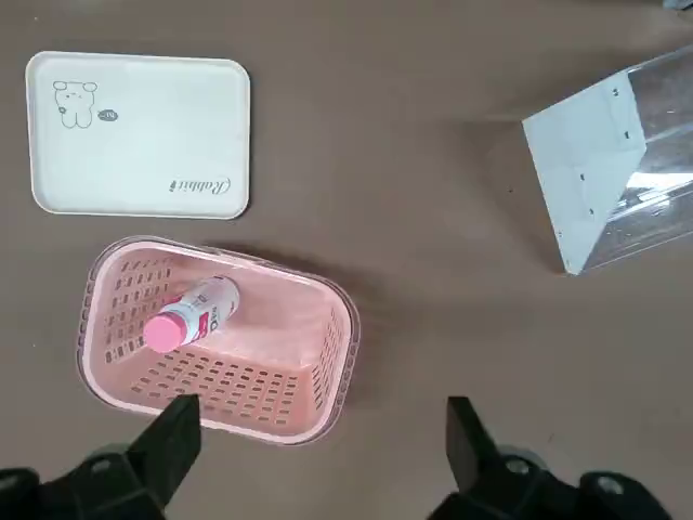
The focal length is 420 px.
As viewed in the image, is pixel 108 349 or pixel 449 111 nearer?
pixel 108 349

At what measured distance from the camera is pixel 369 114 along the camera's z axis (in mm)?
601

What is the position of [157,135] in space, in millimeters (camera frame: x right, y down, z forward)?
(-271, -185, 593)

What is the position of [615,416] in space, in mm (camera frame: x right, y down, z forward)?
(426, 240, 664)

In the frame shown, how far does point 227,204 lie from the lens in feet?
1.99

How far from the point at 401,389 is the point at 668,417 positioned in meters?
0.43

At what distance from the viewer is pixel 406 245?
62.5 cm

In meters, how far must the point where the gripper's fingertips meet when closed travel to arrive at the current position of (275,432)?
0.36

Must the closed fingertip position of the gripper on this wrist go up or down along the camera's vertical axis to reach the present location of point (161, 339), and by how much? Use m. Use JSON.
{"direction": "down", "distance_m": 0.024}

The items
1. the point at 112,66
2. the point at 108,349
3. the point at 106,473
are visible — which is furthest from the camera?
the point at 112,66

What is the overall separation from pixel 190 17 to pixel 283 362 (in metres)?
0.51

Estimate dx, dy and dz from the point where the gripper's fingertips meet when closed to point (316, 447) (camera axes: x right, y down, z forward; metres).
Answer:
(-0.041, 0.235, 0.501)

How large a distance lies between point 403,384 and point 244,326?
0.846 ft

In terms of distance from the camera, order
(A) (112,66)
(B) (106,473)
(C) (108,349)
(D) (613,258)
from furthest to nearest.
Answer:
(D) (613,258) > (A) (112,66) > (C) (108,349) > (B) (106,473)

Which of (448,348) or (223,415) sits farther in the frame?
(448,348)

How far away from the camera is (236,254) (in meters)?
0.47

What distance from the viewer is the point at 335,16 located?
0.58 metres

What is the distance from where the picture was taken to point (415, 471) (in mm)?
666

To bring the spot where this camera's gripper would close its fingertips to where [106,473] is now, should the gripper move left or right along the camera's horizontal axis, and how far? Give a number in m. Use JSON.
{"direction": "left", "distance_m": 0.046}

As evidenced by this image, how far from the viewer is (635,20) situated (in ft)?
1.95

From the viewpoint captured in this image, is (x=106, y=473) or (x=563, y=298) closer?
(x=106, y=473)

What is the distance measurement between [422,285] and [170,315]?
14.12 inches

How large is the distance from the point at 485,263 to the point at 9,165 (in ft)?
2.31

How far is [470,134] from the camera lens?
0.61 meters

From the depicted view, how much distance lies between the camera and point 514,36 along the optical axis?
0.59m

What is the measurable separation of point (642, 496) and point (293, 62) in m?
0.62

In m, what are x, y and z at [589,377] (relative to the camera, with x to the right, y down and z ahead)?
(0.379, 0.176, 0.656)
